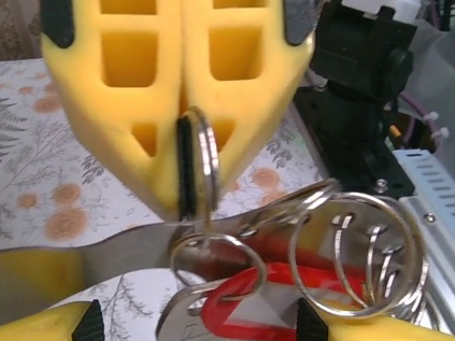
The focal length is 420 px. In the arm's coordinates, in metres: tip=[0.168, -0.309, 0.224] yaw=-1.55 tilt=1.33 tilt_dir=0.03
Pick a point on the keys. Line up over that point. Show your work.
Keys: pixel (237, 321)
Spot straight below the gripper: (199, 319)
Offset right in the image ≈ 0.009 m
Offset up in the image ≈ 0.006 m
Image right, in the arm's axes = (cos(yaw), sin(yaw)) = (cos(-1.55), sin(-1.55)) = (0.021, -1.000)
Image up, in the arm's axes = (-sin(yaw), cos(yaw)) = (1.000, 0.021)
Move = offset right × image right + offset up × image up = 0.009 × (0.021, -1.000) + 0.006 × (1.000, 0.021) = (0.006, -0.009) m
Goal = tip + move = (0.168, -0.309) + (0.006, -0.009) = (0.174, -0.318) m
Length of the move = √(0.006² + (-0.009)²) = 0.011 m
Lined up already (within 0.02 m)? 0.011 < 0.02, so yes
